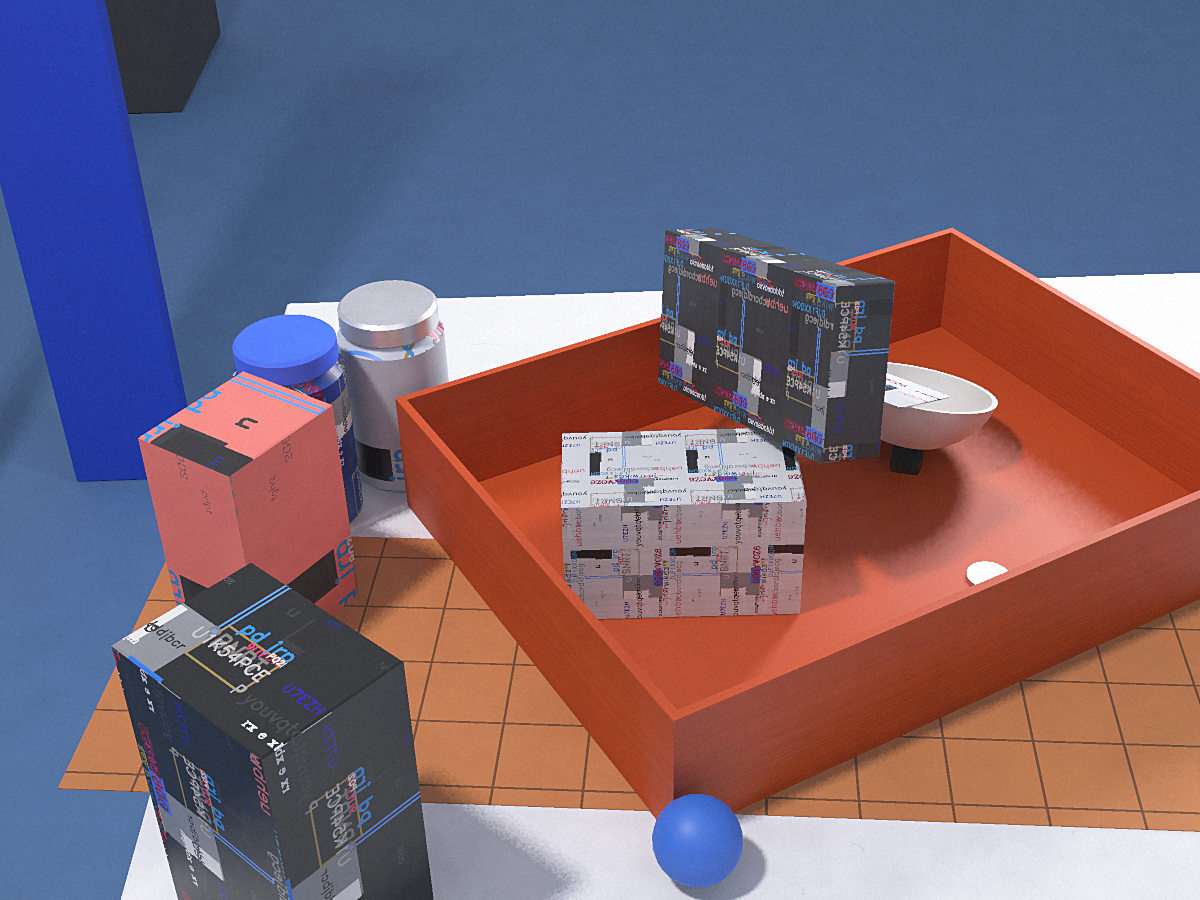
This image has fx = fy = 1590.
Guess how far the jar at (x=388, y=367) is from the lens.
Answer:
90 centimetres
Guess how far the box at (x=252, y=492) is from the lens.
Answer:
77 centimetres
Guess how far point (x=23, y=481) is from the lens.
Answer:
227 centimetres
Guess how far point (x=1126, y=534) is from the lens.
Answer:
79 centimetres
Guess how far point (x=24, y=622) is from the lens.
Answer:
202 centimetres
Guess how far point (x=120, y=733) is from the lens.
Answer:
79 centimetres
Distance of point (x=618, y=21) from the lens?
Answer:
378 centimetres
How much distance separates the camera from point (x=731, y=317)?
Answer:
86 centimetres
